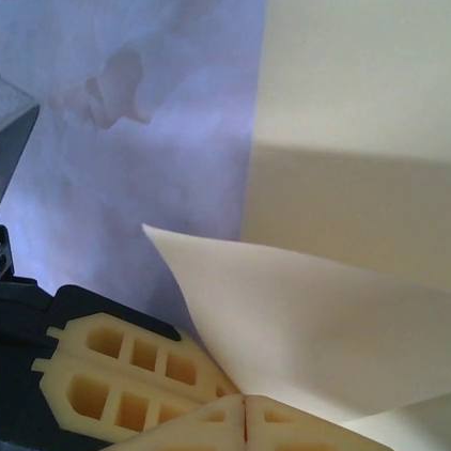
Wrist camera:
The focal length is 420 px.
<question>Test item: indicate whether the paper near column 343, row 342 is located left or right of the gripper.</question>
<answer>Right</answer>
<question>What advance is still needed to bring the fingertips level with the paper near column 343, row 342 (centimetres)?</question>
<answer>1.4 cm</answer>
